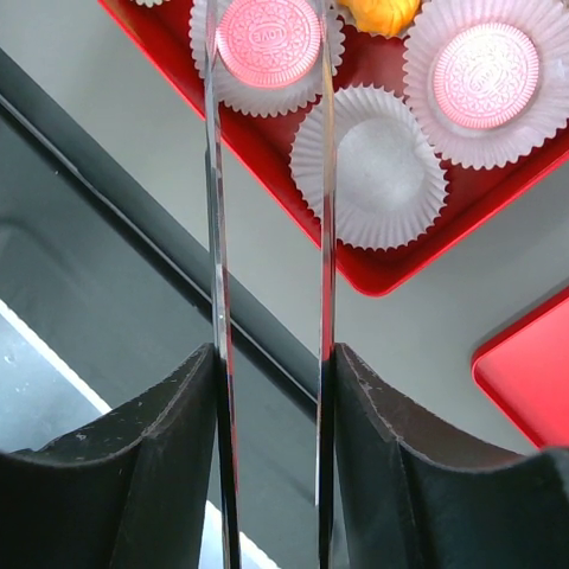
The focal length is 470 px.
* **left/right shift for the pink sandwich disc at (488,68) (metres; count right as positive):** +0.09
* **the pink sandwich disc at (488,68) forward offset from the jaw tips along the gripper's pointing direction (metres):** 0.13
